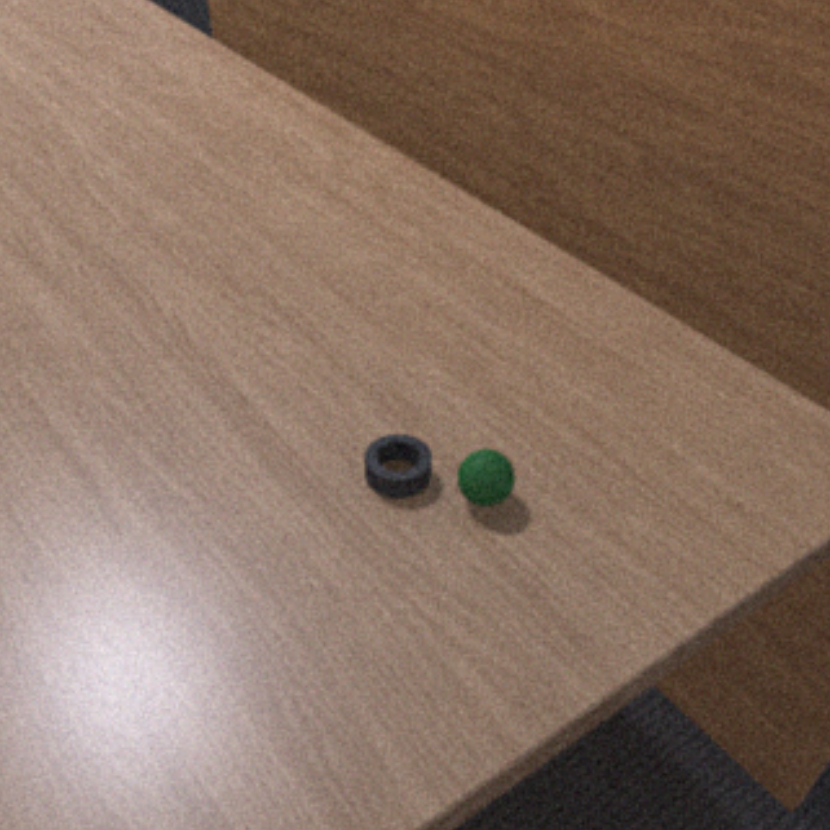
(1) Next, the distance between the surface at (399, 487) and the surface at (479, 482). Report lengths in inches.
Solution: ~2 inches
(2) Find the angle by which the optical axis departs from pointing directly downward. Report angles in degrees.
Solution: ~50°
